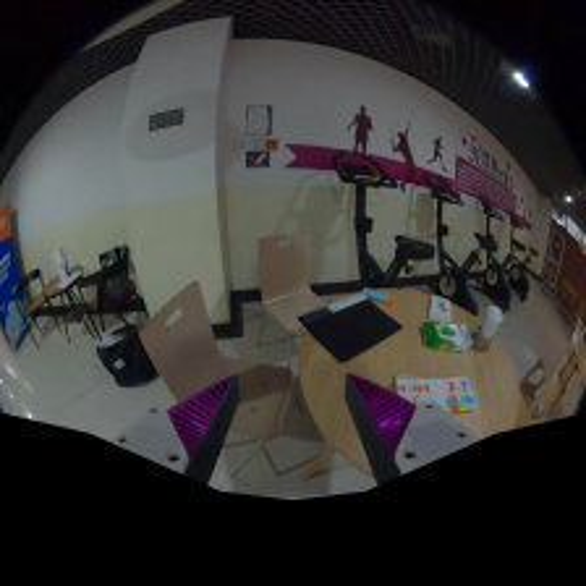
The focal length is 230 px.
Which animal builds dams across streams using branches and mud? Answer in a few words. The beaver
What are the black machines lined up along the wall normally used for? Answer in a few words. Indoor cycling exercise
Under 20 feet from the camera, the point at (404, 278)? Yep.
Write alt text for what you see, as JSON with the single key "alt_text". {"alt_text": "Wide-angle view of a room with a round wooden table holding various items, wooden chairs, and a row of exercise bikes beside a wall with sports silhouettes."}
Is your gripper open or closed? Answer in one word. Open
